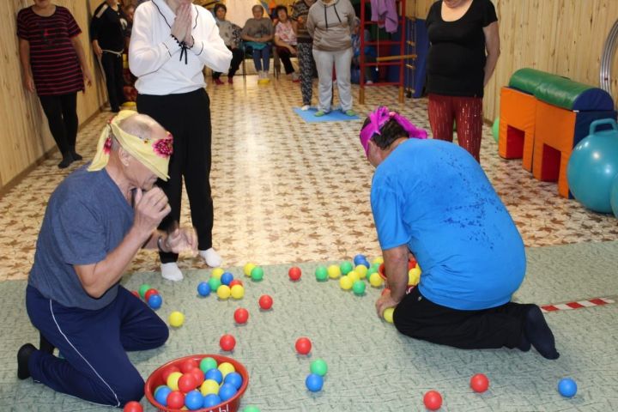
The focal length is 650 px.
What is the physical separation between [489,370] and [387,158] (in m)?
0.99

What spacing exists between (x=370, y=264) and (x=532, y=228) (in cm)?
126

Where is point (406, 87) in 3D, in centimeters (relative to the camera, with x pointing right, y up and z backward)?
(154, 188, -1027)

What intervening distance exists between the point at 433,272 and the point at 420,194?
0.36 meters

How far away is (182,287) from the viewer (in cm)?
364

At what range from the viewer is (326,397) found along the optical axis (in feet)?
8.48

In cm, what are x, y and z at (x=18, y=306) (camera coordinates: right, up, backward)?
(-152, -53, -341)

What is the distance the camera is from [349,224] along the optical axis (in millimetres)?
4523

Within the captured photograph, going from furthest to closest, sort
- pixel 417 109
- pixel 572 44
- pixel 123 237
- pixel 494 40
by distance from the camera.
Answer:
pixel 417 109 > pixel 572 44 > pixel 494 40 > pixel 123 237

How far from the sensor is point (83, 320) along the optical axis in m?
2.55

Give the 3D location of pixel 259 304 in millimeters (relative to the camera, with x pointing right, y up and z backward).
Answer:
(-256, -509, -3367)

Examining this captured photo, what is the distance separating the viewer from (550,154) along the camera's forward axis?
5.34 m

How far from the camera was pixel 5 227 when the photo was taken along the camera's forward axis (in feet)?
15.0

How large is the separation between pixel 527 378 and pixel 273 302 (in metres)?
1.34

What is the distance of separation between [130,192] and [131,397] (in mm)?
800

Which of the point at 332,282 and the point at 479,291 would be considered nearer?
the point at 479,291

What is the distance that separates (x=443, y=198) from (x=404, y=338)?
74 cm

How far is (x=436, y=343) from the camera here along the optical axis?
2.93 meters

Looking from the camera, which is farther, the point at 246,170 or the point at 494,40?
the point at 246,170

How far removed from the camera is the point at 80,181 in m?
2.37

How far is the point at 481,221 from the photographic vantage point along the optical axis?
2.67 m

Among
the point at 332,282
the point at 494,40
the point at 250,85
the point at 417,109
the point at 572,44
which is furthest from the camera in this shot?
the point at 250,85
